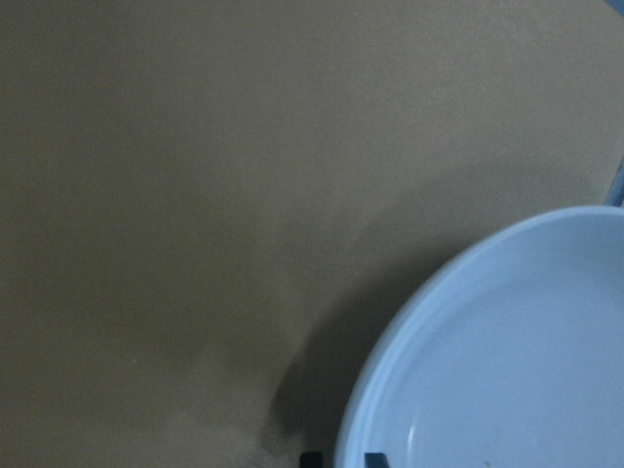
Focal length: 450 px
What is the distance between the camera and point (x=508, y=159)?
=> Around 19.1cm.
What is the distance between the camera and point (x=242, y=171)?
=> Around 15.9cm.
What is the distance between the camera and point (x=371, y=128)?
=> Around 17.3cm.
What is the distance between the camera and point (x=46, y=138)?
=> Around 14.1cm.
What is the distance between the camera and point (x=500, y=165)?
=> Around 19.0cm.
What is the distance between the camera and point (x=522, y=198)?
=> Around 19.3cm.
